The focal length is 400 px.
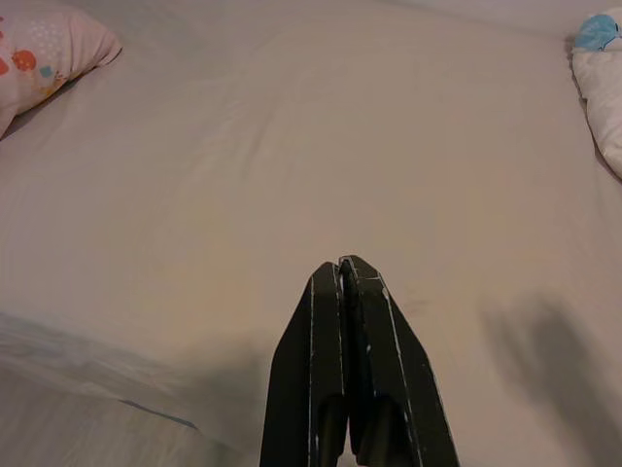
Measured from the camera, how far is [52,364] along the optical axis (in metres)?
0.473

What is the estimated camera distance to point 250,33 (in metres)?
0.763

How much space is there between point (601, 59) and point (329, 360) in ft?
2.782

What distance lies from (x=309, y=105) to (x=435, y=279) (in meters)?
0.334

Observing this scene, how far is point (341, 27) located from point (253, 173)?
0.464 m

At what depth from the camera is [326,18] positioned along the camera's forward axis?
0.807m

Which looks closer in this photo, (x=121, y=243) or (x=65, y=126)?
(x=121, y=243)

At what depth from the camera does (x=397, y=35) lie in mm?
785

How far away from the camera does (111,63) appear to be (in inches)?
25.89

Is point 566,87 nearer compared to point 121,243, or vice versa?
point 121,243

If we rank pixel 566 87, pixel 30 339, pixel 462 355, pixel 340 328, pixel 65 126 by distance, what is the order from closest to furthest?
pixel 340 328, pixel 462 355, pixel 30 339, pixel 65 126, pixel 566 87

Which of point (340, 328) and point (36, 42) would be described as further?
point (36, 42)

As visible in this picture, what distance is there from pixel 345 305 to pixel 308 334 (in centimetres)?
1.1

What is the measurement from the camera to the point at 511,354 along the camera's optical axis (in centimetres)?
36.6

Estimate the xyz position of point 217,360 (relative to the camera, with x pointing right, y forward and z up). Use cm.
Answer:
(-8.6, 35.7, -11.4)

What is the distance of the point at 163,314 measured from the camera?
0.380m

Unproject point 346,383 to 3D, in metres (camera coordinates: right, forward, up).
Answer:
(0.006, 0.068, -0.026)

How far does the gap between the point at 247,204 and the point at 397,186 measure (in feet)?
0.601

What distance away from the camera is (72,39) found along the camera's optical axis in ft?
2.124

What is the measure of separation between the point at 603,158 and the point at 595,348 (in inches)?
12.39

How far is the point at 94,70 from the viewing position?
66.2cm

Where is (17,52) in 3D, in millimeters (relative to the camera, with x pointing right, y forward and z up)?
(-424, 572, 259)

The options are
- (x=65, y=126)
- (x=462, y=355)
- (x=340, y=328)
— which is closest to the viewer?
(x=340, y=328)
